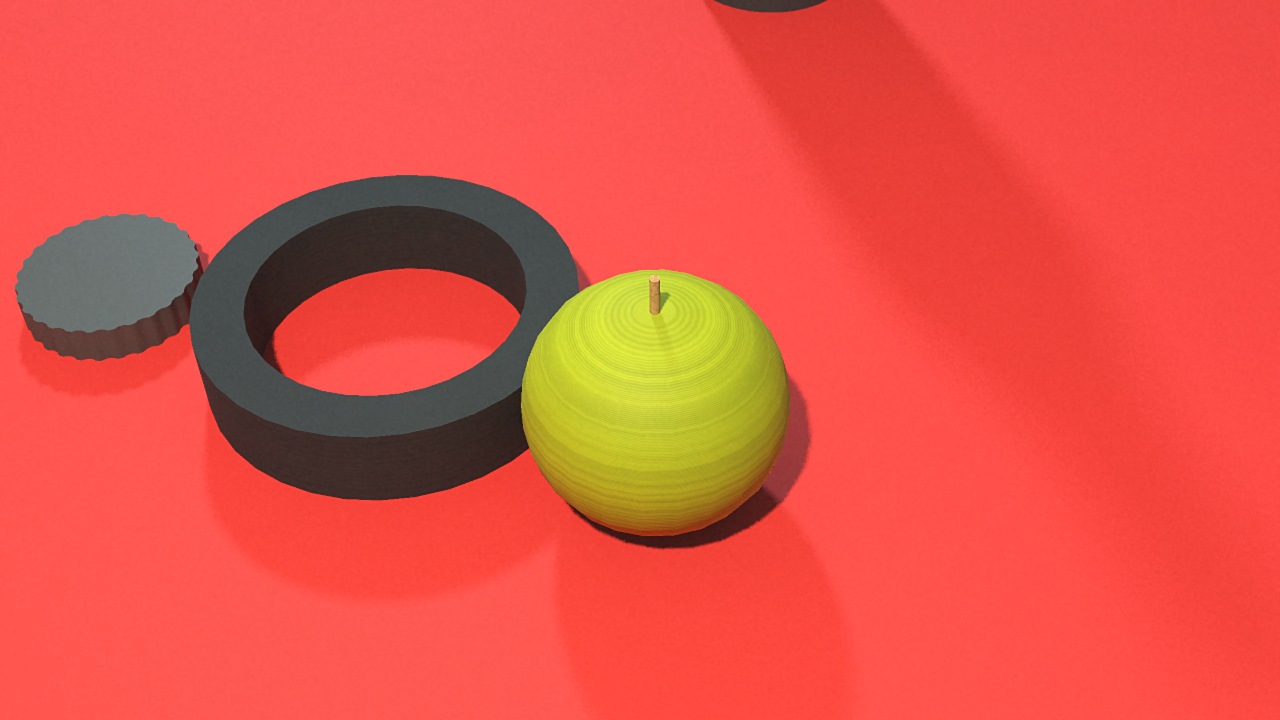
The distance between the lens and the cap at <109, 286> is 45.0 cm.
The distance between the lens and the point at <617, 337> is 36.3 cm.
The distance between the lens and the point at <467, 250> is 46.0 cm.
